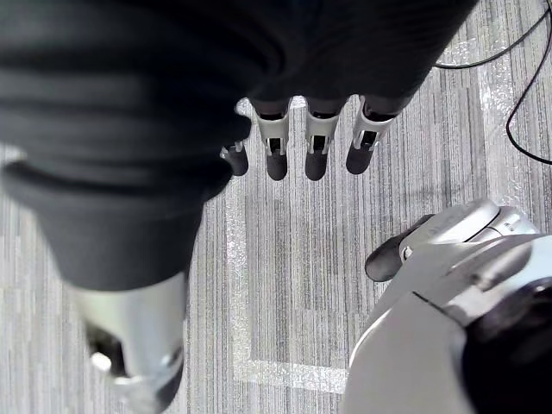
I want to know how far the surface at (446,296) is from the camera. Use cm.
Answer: 13.0
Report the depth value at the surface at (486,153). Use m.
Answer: 0.542
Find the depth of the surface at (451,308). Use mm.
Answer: 123
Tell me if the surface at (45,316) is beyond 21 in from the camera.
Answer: yes
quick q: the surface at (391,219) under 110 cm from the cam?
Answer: yes
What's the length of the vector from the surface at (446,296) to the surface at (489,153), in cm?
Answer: 57.9
